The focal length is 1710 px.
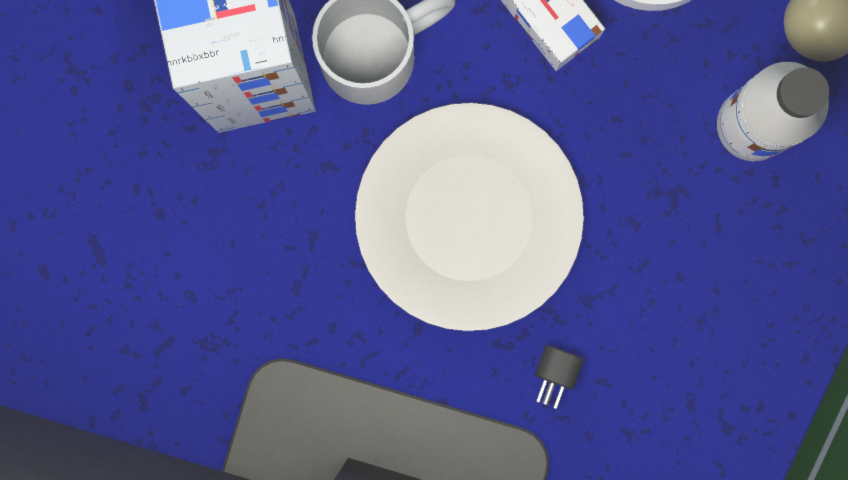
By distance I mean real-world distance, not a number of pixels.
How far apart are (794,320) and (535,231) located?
0.20 meters

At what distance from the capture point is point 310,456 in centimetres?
120.1

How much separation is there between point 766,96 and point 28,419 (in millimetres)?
515

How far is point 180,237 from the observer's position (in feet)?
4.00

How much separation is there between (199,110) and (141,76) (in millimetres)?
137

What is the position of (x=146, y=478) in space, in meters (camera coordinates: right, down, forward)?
(-0.159, 0.137, 0.981)

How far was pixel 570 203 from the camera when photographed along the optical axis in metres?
1.21

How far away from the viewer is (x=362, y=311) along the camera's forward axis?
1216 mm

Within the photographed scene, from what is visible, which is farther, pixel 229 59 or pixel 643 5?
pixel 643 5

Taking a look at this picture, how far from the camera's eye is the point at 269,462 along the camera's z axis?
47.26 inches

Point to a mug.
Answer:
[371,45]

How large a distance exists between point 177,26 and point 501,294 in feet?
1.07

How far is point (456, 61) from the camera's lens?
122.6 cm

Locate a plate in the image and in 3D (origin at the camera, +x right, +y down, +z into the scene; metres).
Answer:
[469, 216], at (0.032, -0.017, 1.216)

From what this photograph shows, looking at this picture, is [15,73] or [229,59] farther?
[15,73]

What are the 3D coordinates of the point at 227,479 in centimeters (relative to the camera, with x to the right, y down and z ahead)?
(-12.5, 15.3, 109.2)

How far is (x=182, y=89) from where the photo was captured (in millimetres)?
1015

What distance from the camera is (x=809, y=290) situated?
121.7 cm
